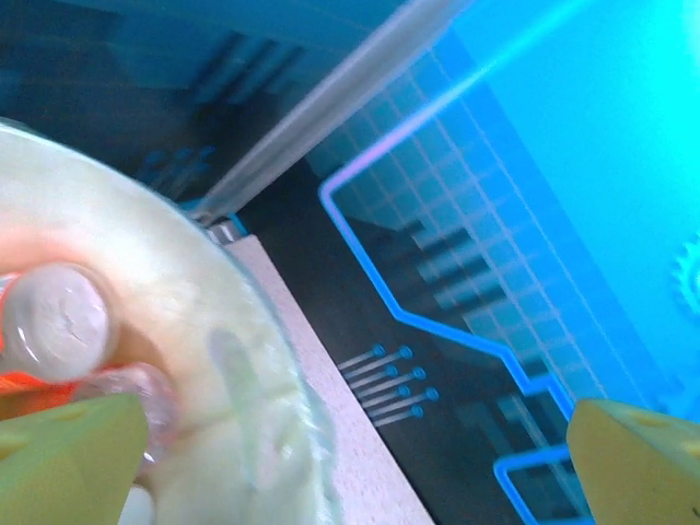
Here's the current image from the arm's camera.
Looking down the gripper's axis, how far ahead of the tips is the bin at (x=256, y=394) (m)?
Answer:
That'd be 0.102 metres.
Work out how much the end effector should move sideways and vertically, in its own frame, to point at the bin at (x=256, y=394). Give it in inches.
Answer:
The gripper should go 2.1 inches to the left and 3.7 inches down.
